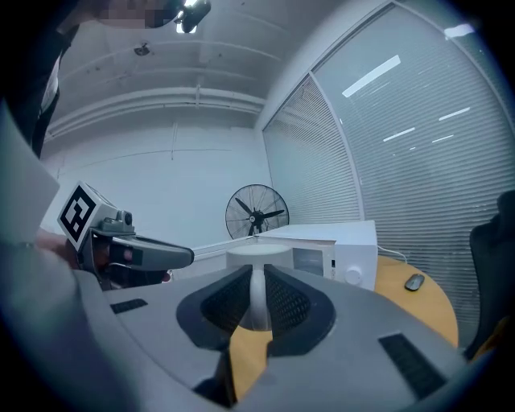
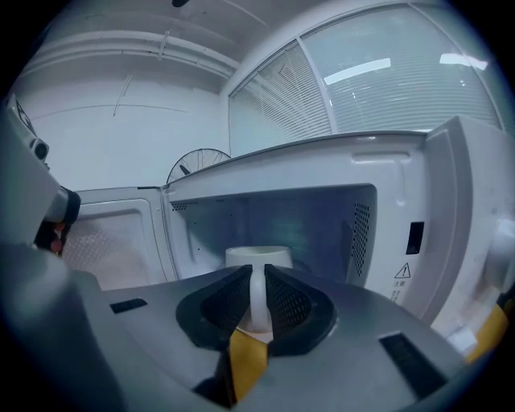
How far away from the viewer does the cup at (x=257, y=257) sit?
approx. 12 cm

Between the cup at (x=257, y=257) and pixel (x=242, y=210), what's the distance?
approx. 29 cm

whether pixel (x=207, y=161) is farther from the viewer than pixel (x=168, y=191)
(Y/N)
Y

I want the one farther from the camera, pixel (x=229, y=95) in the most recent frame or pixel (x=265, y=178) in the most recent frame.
pixel (x=229, y=95) in the most recent frame

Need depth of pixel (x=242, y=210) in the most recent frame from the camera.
approx. 40 cm

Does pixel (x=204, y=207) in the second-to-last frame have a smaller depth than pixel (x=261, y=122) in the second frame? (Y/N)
N

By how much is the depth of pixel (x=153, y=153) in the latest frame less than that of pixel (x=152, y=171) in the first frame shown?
33 cm

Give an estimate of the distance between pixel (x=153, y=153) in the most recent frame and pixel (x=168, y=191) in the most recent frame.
approx. 135 cm

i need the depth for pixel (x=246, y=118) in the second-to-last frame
approx. 201 cm

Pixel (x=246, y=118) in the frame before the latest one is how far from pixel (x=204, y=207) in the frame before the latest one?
approx. 180 cm

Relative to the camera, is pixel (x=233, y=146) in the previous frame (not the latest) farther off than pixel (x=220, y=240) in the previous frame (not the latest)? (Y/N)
Y

